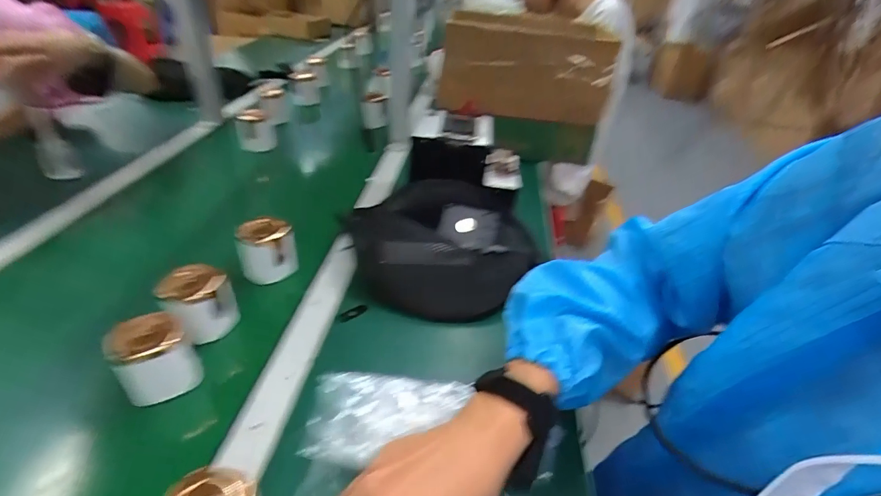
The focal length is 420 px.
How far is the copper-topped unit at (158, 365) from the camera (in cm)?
42.3
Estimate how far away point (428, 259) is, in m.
0.561
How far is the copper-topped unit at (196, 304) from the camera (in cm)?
49.0
